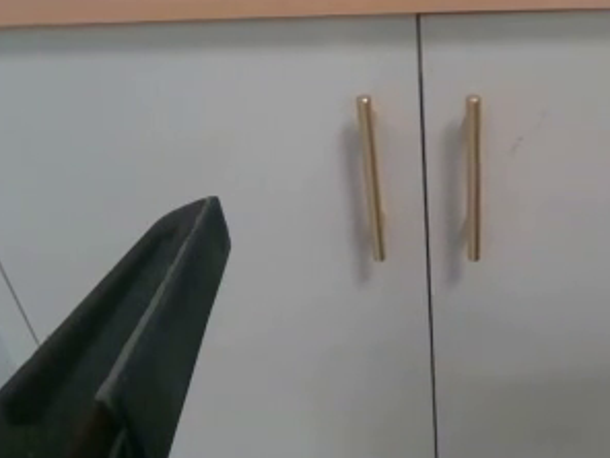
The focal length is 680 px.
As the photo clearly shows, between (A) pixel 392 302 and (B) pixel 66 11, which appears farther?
(A) pixel 392 302

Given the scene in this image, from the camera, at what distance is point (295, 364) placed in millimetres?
713

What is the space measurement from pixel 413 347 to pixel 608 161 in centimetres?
27.2

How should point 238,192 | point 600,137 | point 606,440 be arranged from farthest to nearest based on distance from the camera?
point 606,440
point 238,192
point 600,137

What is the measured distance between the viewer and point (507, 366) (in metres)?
0.668

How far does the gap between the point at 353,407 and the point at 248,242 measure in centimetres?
23.5

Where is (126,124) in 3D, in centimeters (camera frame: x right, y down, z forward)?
(-14.2, -8.5, 58.8)

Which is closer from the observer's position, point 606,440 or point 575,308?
point 575,308

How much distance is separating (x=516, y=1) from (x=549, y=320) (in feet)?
1.034

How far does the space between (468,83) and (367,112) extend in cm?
8.3

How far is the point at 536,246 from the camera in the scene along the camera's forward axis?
22.86 inches

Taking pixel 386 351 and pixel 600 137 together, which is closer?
pixel 600 137

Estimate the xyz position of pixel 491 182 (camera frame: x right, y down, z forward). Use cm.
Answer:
(15.9, -4.0, 55.3)

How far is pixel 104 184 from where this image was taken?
2.055 ft

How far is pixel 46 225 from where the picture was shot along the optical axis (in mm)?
665

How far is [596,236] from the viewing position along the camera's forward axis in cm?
56.4

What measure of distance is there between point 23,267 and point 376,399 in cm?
37.3

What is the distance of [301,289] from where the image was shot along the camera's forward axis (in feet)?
2.152

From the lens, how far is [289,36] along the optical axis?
0.517 meters

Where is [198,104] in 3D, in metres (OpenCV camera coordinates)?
(-0.081, -0.100, 0.564)

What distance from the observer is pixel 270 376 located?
2.389ft

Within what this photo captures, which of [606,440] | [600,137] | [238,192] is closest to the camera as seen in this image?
[600,137]

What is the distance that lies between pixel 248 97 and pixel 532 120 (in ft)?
0.746
